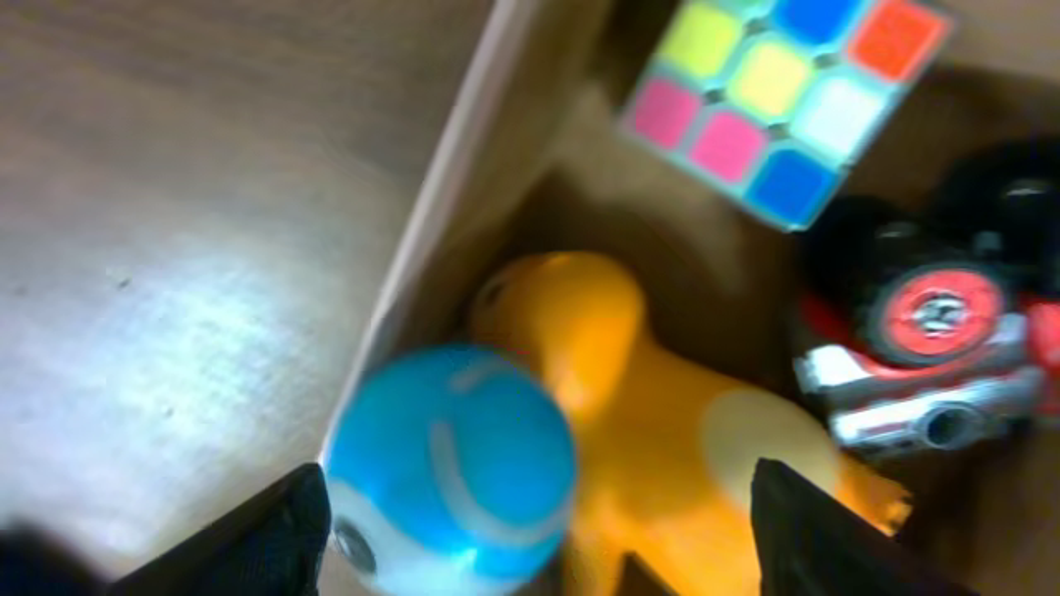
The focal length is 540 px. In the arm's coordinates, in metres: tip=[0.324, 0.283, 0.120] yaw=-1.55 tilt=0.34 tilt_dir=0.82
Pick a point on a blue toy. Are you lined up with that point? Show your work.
Blue toy: at (451, 454)
Where the gripper would land: (566, 404)
Offset right in the picture: about -0.021 m
Offset up in the picture: about -0.005 m
Picture right, in the arm's axes = (cos(yaw), sin(yaw)) = (cos(-1.55), sin(-1.55)) = (0.021, -1.000)
Picture up, in the arm's axes = (-sin(yaw), cos(yaw)) = (1.000, 0.021)
Move = offset right * picture right + offset up * picture up = -0.021 * (0.021, -1.000) + (-0.005) * (1.000, 0.021) = (-0.005, 0.021) m
Goal = tip + move = (0.324, 0.283) + (-0.005, 0.021) = (0.319, 0.304) m
Distance to move = sqrt((-0.005)^2 + 0.021^2) = 0.022 m
Lined up (within 0.02 m)? 0.022 >= 0.02, so no
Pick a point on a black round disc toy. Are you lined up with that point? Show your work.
Black round disc toy: at (918, 297)
Where the gripper would land: (566, 404)
Offset right in the picture: about 0.082 m
Offset up in the picture: about 0.028 m
Picture right, in the arm's axes = (cos(yaw), sin(yaw)) = (cos(-1.55), sin(-1.55)) = (0.021, -1.000)
Picture up, in the arm's axes = (-sin(yaw), cos(yaw)) = (1.000, 0.021)
Move = offset right * picture right + offset up * picture up = 0.082 * (0.021, -1.000) + 0.028 * (1.000, 0.021) = (0.030, -0.081) m
Goal = tip + move = (0.324, 0.283) + (0.030, -0.081) = (0.354, 0.202) m
Distance to move = sqrt(0.030^2 + (-0.081)^2) = 0.086 m
Lined up (within 0.02 m)? 0.086 >= 0.02, so no
